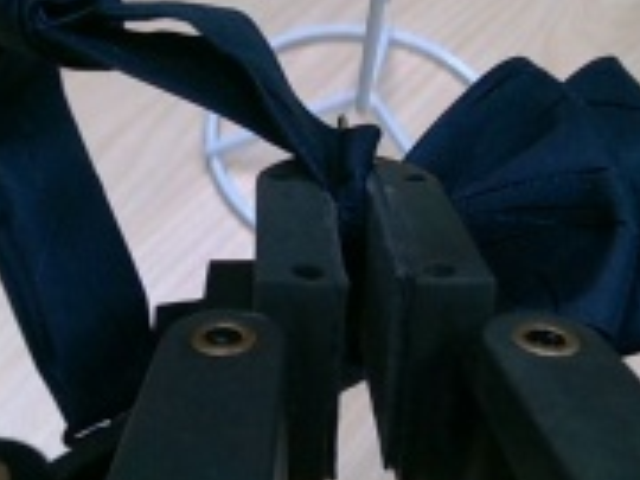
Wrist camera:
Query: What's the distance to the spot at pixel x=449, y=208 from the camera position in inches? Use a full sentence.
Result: The z-distance from the camera to the spot at pixel x=449, y=208 is 4.0 inches.
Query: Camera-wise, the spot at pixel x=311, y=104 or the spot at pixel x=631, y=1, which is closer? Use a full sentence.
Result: Measured from the camera, the closer of the spot at pixel x=311, y=104 and the spot at pixel x=631, y=1 is the spot at pixel x=311, y=104.
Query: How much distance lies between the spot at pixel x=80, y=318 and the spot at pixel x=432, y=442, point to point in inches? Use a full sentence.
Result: distance from the spot at pixel x=80, y=318 to the spot at pixel x=432, y=442 is roughly 2.5 inches
